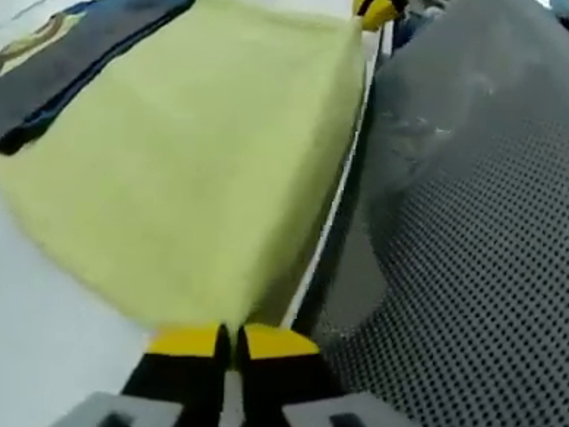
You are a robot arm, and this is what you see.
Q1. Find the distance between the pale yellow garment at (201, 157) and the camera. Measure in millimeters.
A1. I'd say 186 mm.

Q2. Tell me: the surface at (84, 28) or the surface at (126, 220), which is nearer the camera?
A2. That would be the surface at (126, 220).

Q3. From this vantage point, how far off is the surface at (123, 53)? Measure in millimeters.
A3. It's about 241 mm away.

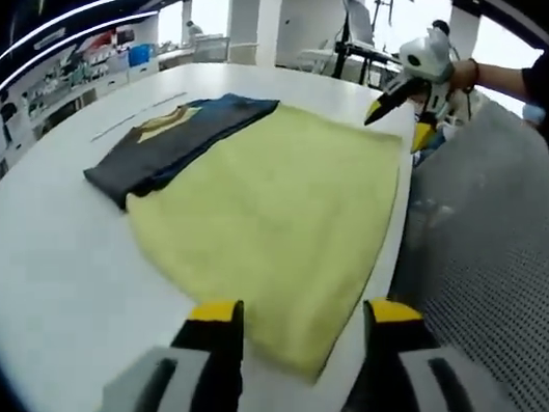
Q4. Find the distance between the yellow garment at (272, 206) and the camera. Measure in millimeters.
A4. I'd say 211 mm.

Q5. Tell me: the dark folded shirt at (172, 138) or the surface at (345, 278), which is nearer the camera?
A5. That would be the surface at (345, 278).

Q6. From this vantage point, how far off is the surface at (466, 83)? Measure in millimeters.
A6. It's about 211 mm away.

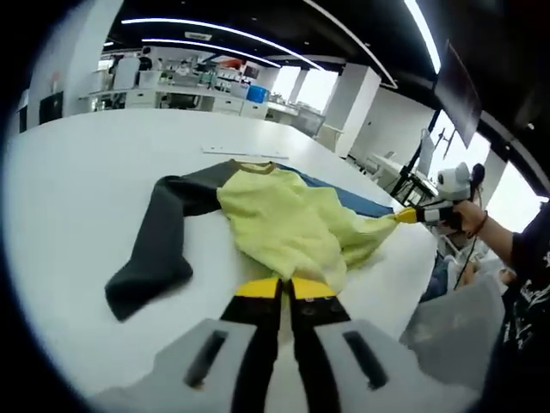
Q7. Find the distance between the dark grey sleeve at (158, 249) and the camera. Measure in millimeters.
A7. I'd say 172 mm.

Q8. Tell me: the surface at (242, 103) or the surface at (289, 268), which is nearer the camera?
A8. That would be the surface at (289, 268).

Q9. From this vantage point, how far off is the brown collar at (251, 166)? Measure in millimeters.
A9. It's about 452 mm away.

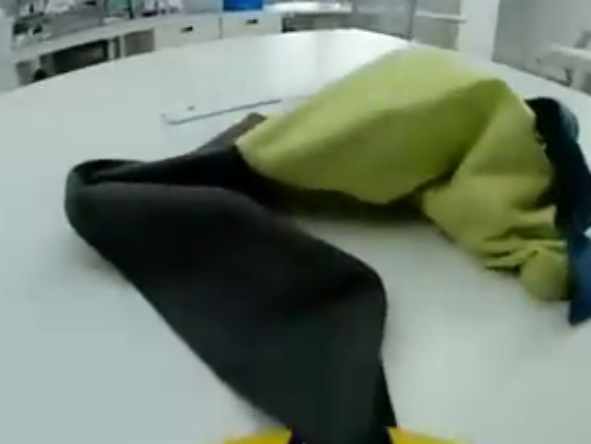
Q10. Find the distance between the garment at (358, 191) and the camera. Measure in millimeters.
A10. I'd say 227 mm.

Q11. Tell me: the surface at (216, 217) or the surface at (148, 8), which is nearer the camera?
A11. That would be the surface at (216, 217).

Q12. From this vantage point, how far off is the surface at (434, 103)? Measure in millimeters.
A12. It's about 196 mm away.

